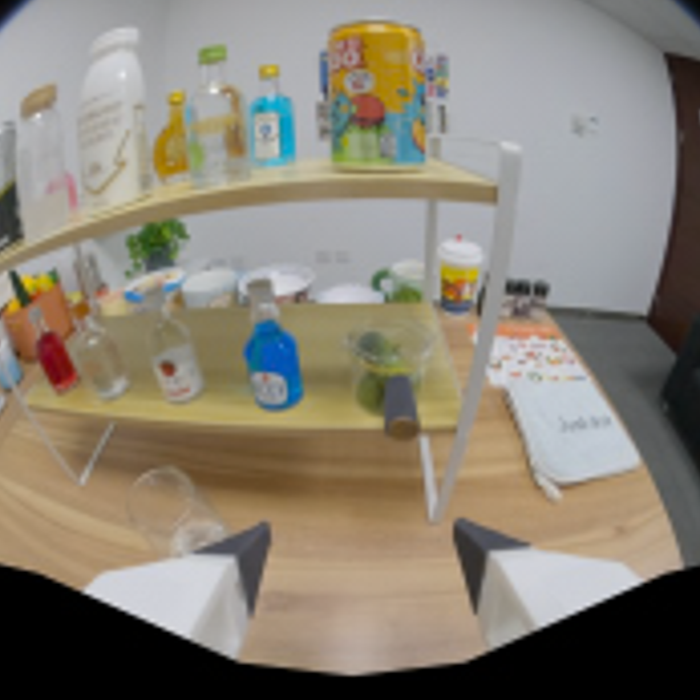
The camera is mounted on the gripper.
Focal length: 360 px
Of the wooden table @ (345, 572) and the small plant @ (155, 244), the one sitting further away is the small plant.
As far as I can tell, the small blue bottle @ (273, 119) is 0.235m from the camera.
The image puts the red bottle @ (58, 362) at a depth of 0.274m.
